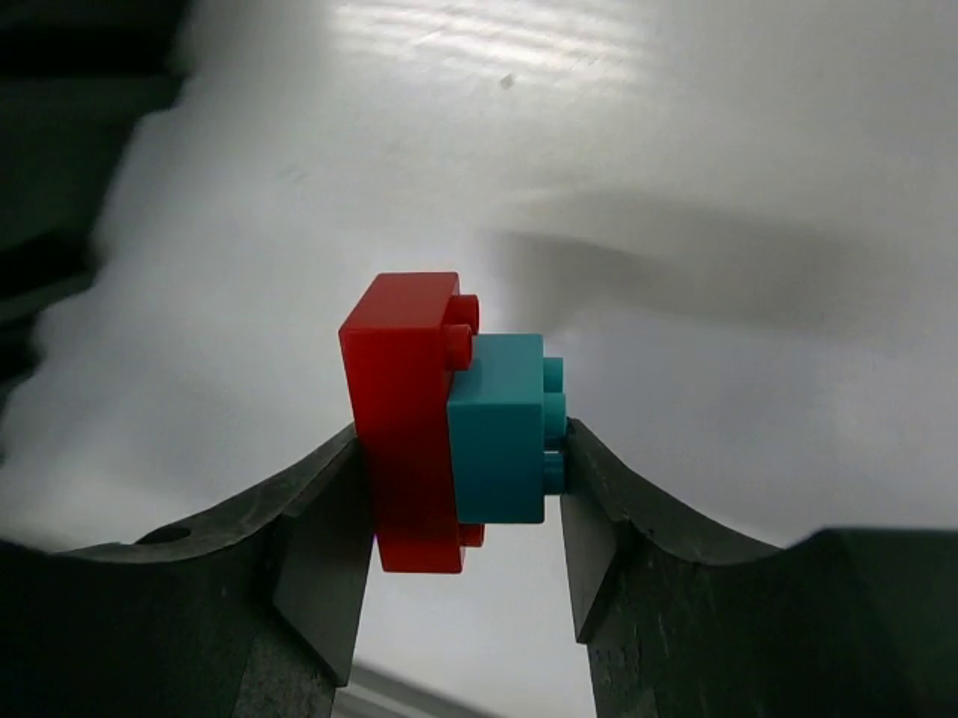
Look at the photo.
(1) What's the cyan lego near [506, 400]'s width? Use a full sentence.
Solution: The span of the cyan lego near [506, 400] from edge to edge is 1.0 inches.
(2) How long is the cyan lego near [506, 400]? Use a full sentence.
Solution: Measured along its longest side, the cyan lego near [506, 400] is about 1.6 inches.
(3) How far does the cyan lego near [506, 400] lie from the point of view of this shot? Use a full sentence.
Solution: The cyan lego near [506, 400] is at a depth of 4.5 inches.
